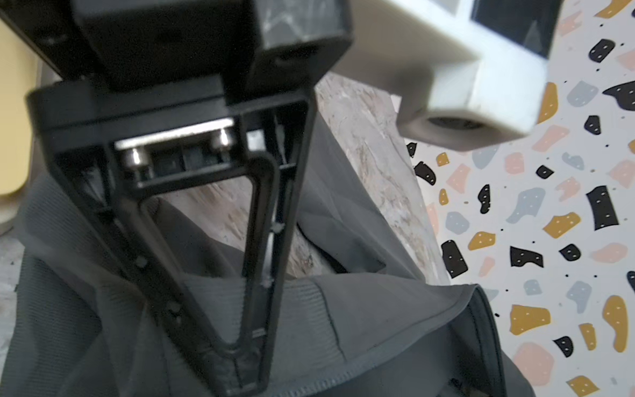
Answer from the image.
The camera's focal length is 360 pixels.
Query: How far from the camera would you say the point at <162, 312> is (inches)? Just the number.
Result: 3.5
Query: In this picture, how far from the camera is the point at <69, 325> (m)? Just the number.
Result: 0.146
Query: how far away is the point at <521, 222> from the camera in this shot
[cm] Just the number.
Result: 61.6
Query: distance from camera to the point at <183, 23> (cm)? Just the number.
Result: 6.1
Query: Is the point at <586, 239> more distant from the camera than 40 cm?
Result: Yes
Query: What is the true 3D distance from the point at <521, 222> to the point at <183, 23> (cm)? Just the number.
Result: 64.5
